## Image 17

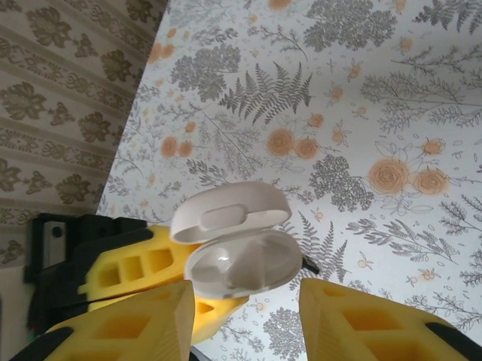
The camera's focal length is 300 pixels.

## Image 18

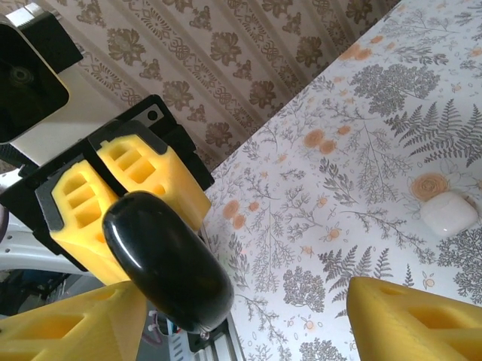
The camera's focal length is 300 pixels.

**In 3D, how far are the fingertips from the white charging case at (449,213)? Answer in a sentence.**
Distance is 30.4 cm.

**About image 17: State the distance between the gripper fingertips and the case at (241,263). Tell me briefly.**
Around 1.3 cm to the case at (241,263).

